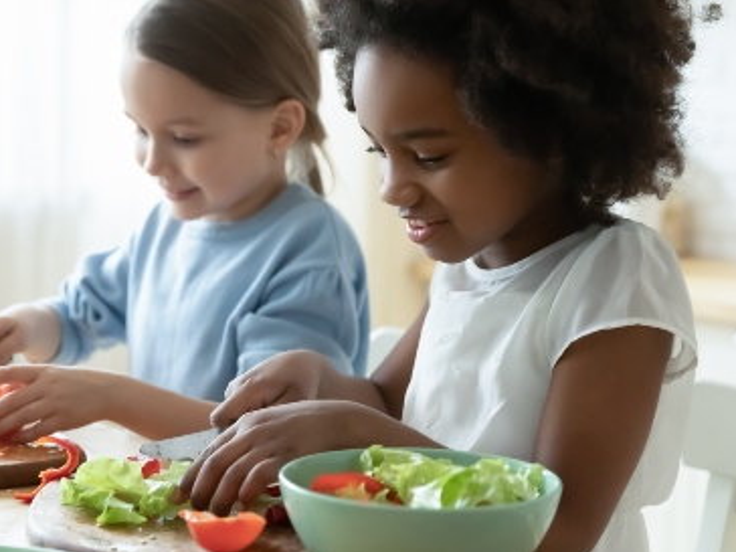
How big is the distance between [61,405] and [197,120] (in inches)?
22.6

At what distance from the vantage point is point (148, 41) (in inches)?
69.3

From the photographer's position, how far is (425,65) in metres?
1.14

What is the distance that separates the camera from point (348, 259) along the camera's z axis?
1808 millimetres

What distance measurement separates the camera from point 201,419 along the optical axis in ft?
4.77

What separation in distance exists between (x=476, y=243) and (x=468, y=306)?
10cm

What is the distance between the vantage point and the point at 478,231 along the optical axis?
1.18 meters

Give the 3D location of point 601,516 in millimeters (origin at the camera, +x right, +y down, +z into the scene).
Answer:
(167, 172, 1016)

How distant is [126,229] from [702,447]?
66.1 inches

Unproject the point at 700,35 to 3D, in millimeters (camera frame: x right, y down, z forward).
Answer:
(743, -537, 3174)

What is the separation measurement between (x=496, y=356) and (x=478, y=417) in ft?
0.18

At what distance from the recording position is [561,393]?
1.07 m

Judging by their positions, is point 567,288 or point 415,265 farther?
point 415,265

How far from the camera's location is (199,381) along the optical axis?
1.83 m

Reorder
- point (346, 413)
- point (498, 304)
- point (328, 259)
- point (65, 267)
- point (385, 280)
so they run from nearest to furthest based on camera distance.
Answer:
point (346, 413) → point (498, 304) → point (328, 259) → point (65, 267) → point (385, 280)

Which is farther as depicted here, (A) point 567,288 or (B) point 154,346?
(B) point 154,346

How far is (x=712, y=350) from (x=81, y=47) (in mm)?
1345

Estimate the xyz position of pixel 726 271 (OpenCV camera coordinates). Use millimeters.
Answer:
(786, -9, 3114)

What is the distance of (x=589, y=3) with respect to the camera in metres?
1.10

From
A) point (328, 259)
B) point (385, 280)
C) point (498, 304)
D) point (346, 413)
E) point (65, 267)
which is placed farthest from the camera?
point (385, 280)

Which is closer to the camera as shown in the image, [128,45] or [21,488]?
[21,488]

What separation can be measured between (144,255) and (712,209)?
1.74 metres

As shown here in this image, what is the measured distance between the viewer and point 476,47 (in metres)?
1.12
